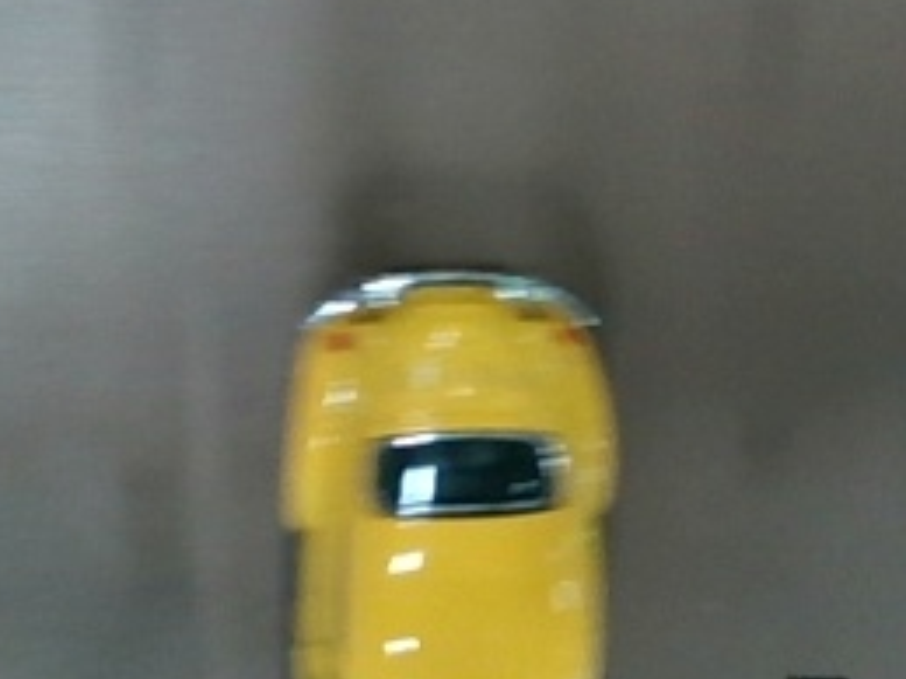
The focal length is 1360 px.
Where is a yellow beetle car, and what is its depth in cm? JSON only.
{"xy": [449, 446], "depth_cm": 14.5}
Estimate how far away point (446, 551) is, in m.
0.145
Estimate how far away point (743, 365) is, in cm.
18.0
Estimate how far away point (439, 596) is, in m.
0.146
